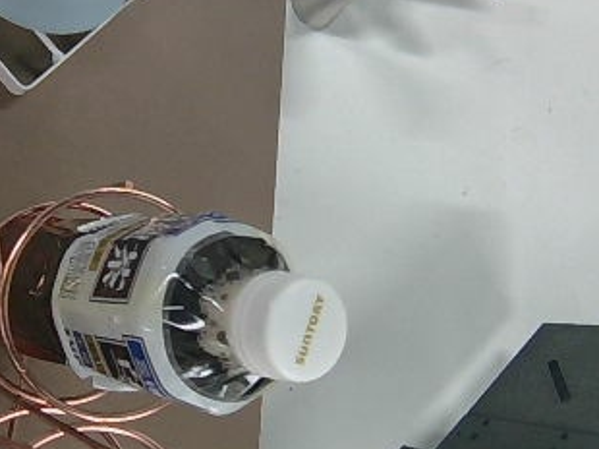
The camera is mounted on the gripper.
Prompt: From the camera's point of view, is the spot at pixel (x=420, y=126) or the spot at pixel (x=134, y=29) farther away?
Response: the spot at pixel (x=420, y=126)

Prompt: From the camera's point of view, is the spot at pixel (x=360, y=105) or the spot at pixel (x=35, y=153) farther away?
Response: the spot at pixel (x=360, y=105)

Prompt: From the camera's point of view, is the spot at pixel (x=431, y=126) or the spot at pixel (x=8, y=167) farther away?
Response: the spot at pixel (x=431, y=126)

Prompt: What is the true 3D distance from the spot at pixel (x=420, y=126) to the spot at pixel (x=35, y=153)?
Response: around 351 mm

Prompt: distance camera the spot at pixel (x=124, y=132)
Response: around 455 mm

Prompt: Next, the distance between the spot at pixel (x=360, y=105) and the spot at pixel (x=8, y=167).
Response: around 314 mm

